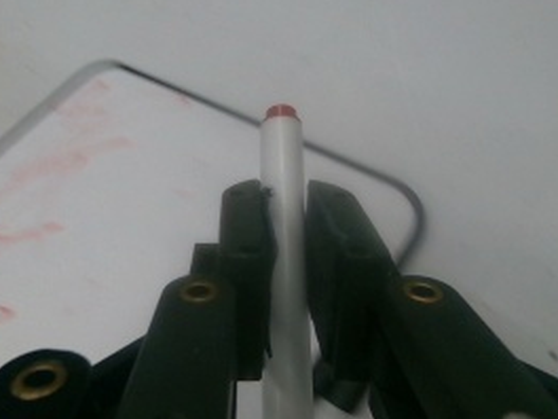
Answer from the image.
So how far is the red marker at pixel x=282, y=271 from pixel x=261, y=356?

23 mm

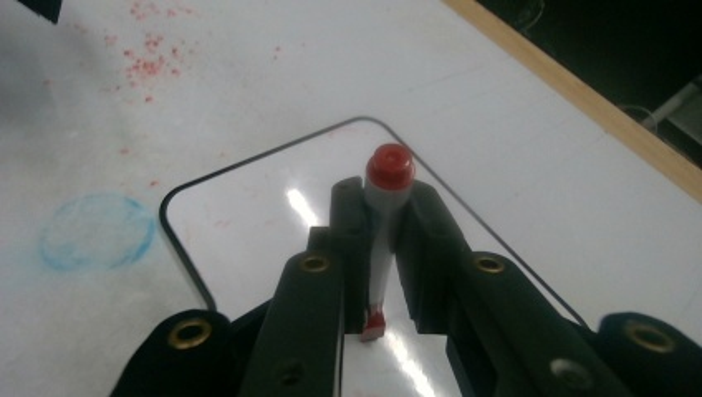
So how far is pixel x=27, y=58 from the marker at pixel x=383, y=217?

268 mm

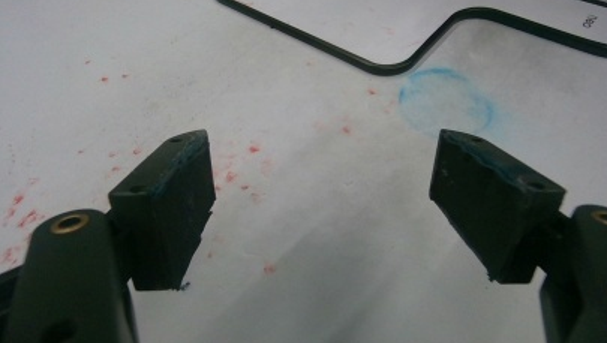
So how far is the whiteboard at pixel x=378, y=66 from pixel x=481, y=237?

117 mm

